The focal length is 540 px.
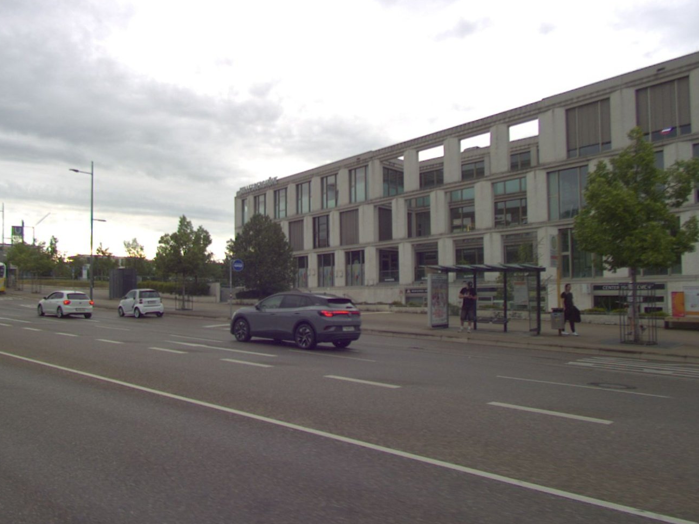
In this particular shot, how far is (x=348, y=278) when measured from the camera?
53387mm

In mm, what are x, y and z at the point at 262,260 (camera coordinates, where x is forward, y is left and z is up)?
(39592, 6508, 128)

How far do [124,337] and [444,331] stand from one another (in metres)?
11.6

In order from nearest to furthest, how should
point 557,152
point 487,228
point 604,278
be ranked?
point 604,278, point 557,152, point 487,228

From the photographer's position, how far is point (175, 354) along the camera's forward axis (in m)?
11.7

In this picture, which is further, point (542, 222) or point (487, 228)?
point (487, 228)

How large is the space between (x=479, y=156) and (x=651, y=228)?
36979 mm

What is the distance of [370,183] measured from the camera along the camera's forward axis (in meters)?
51.4

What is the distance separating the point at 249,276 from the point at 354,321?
1080 inches

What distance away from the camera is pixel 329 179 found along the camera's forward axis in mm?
57343

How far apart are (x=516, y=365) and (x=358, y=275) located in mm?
40153

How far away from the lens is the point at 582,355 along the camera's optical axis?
16.1m

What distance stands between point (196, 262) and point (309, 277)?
86.1 ft

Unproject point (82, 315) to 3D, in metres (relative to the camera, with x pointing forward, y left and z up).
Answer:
(26.22, 13.70, -2.66)

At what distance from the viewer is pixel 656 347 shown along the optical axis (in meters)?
16.3

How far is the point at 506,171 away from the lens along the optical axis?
4152 cm

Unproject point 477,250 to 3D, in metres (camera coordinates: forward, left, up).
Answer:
(52.29, -11.76, 1.01)

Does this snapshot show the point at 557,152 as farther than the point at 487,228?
No

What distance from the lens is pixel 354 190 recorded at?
53.4m

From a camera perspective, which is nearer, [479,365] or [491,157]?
[479,365]

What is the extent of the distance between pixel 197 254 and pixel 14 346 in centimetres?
1922

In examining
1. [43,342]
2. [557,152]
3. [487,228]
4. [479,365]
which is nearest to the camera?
[479,365]

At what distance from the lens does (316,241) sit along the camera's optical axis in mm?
57336
